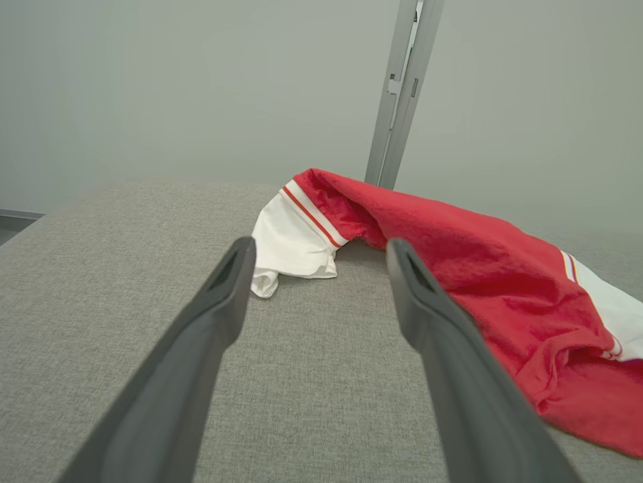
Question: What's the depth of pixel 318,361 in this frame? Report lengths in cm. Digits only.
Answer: 22.4

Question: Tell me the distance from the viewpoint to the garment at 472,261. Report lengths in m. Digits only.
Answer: 0.269

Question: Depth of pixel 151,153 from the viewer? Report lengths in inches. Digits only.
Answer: 29.1

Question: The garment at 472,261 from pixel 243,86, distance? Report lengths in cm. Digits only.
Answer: 58.9

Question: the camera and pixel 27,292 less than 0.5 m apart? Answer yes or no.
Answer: Yes

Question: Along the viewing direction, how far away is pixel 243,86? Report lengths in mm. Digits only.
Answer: 660

